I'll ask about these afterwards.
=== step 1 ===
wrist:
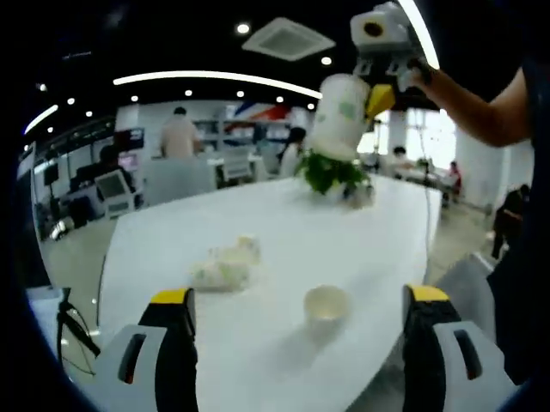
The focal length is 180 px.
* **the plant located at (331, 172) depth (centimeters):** 85.4
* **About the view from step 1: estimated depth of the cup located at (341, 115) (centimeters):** 16.1
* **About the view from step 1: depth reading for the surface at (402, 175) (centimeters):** 305.2
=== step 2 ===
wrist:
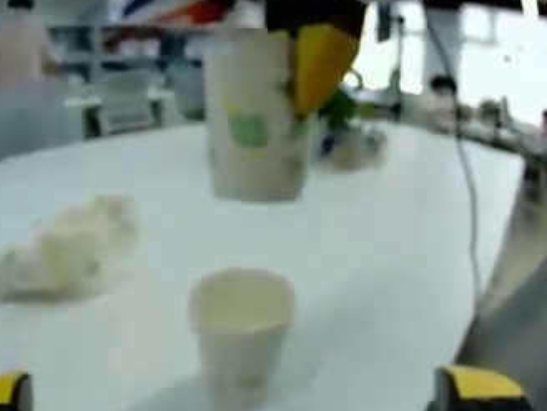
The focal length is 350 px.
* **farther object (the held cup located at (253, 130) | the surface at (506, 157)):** surface at (506, 157)
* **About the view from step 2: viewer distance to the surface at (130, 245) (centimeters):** 43.7
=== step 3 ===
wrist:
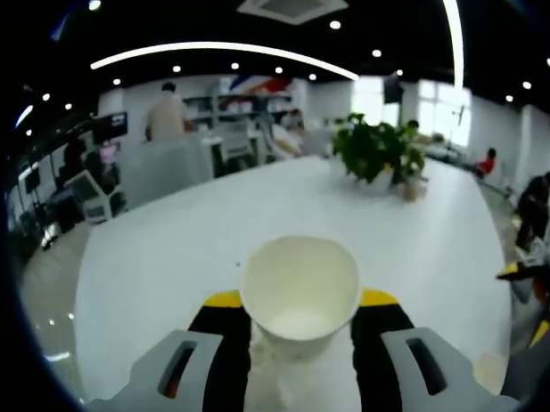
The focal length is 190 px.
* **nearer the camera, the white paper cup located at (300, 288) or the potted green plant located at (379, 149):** white paper cup
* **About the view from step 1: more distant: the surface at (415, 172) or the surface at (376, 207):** surface at (415, 172)
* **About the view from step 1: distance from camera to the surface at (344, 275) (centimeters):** 43.8
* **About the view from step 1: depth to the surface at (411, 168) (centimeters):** 331.5
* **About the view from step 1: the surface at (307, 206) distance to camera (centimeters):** 91.5
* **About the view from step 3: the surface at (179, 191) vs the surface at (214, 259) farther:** surface at (179, 191)
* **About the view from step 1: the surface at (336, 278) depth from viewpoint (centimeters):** 42.5
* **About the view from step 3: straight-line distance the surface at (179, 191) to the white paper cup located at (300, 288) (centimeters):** 85.7
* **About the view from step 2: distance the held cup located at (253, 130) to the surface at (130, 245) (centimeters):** 32.9
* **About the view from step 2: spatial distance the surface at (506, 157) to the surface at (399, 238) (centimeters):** 143.3
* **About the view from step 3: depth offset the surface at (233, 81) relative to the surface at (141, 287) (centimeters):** 412.3
